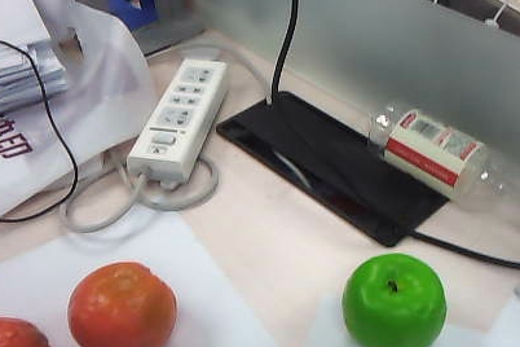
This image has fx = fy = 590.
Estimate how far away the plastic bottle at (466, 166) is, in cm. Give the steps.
True span ≈ 6.1 cm
Opposite edges: (449, 197), (481, 143)
Span in pixels = √((481 - 449)² + (197 - 143)²) = 63 px
Distance = focal length · true span / span in pixels = 590 · 6.1 / 63 = 57.1 cm
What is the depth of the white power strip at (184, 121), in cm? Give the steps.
True span ≈ 6.0 cm
Opposite edges: (156, 109), (207, 132)
Span in pixels = √((207 - 156)² + (132 - 109)²) = 56 px
Distance = focal length · true span / span in pixels = 590 · 6.0 / 56 = 63.2 cm
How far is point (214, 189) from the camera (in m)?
0.614
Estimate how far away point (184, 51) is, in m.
0.797
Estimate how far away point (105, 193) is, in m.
0.608
